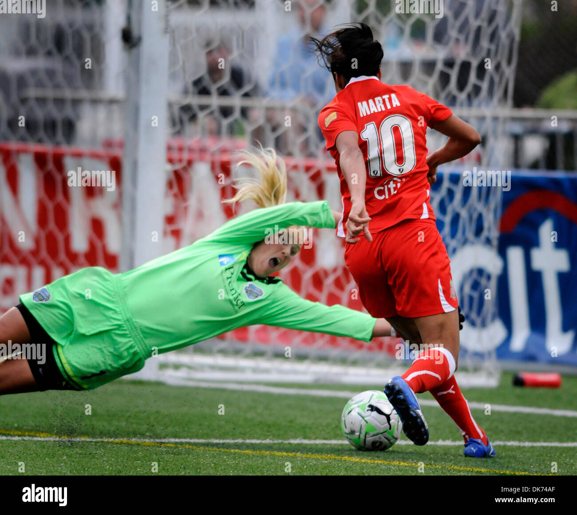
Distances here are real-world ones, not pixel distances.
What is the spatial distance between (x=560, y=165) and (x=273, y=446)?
10.2m

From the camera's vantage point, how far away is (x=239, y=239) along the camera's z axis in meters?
7.80

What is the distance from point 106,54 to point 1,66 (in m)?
3.09

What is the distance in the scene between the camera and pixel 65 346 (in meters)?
7.47

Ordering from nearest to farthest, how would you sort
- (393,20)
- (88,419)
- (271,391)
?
(88,419), (271,391), (393,20)

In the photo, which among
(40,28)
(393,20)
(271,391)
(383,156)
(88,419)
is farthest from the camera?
(40,28)

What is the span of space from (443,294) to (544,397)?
5.48 meters

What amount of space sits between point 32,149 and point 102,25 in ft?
13.2

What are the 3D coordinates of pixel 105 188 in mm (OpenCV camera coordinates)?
(-1703, -644, 15187)

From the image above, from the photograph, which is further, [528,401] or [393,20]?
[393,20]

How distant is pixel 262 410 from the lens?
9992 mm

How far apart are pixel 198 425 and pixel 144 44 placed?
11.6 feet

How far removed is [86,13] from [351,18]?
23.1 ft

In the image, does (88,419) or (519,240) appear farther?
(519,240)

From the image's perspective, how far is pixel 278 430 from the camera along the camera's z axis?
28.6 ft

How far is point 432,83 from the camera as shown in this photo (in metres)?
13.3

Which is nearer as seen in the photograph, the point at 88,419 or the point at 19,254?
the point at 88,419

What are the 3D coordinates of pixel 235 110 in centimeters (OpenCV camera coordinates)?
(-48, -132, 1467)

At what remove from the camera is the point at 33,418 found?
8633mm

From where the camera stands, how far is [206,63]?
1408 centimetres

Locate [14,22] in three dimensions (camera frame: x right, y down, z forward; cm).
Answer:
(-329, -282, 1962)

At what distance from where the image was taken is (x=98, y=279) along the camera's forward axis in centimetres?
767

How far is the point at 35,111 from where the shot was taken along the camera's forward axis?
18500 millimetres
